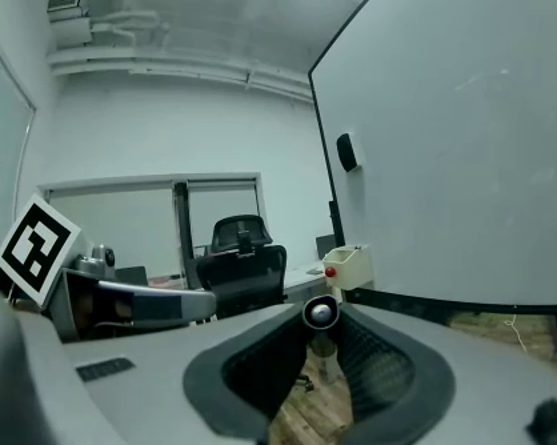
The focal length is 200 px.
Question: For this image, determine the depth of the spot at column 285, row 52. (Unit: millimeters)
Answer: Maybe 2221 millimeters.

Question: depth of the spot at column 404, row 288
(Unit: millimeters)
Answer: Somewhere near 443 millimeters.

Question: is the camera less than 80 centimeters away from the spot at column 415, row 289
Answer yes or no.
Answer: yes

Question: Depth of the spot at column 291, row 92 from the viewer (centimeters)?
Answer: Maybe 223.0 centimeters.

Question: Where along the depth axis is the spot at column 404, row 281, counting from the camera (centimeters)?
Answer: The spot at column 404, row 281 sits about 44.2 centimeters away.

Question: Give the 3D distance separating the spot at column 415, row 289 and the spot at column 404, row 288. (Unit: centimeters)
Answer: Close to 3.3 centimeters.

